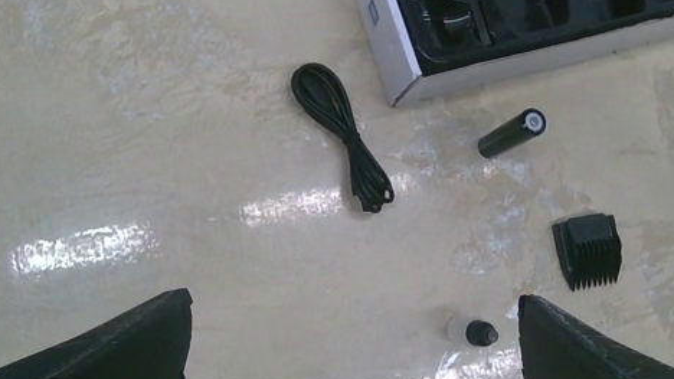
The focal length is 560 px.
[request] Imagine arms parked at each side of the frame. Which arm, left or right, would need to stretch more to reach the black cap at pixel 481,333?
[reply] left
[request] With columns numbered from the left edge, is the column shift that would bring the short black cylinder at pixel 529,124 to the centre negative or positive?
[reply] negative
